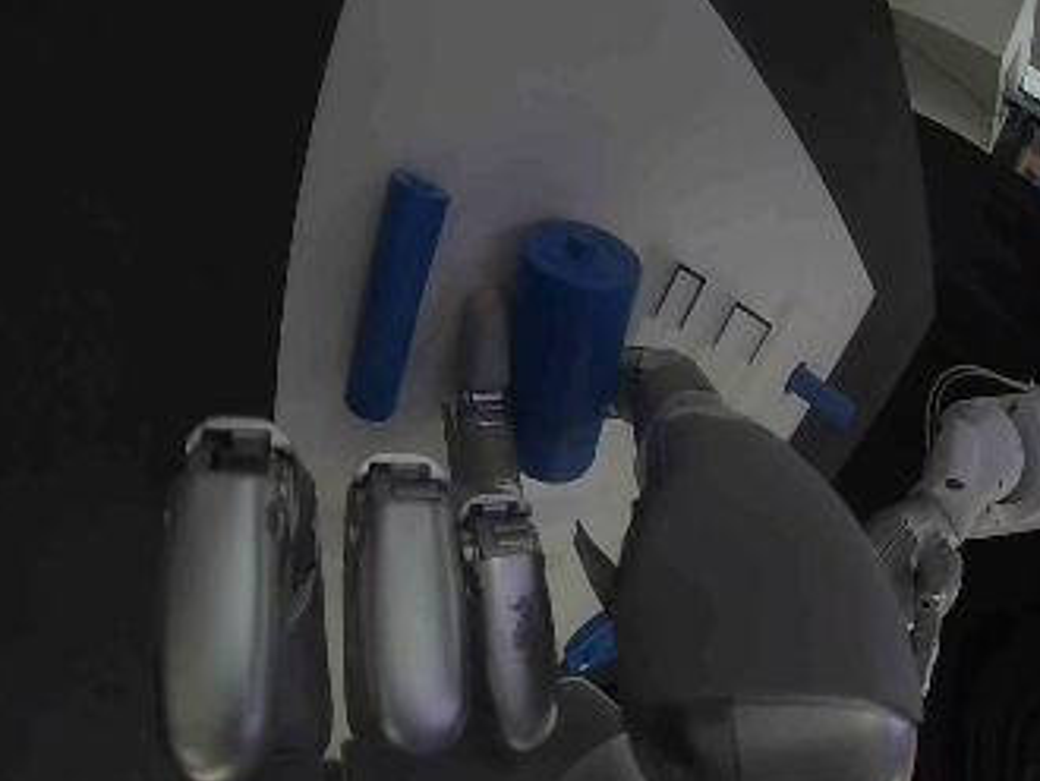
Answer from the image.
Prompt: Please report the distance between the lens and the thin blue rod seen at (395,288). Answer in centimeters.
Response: The thin blue rod seen at (395,288) sits about 8.8 cm away.

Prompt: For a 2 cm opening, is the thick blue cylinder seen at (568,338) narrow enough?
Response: no

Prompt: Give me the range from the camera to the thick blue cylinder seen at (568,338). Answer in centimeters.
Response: Roughly 10.4 cm from the viewpoint.

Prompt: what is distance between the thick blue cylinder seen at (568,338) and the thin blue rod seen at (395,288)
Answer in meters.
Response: Somewhere around 0.043 m.

